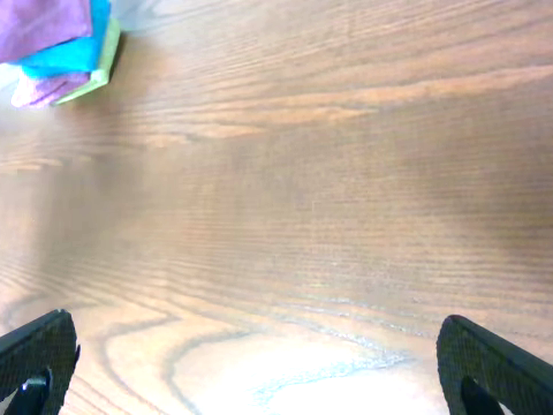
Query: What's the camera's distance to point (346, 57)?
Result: approx. 33.6 centimeters
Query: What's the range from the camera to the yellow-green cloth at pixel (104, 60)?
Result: approx. 53.0 centimeters
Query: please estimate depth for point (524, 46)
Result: approx. 26.3 centimeters
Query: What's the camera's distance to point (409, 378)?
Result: approx. 22.8 centimeters
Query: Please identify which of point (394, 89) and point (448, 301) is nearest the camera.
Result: point (448, 301)
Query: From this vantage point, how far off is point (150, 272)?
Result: approx. 36.3 centimeters
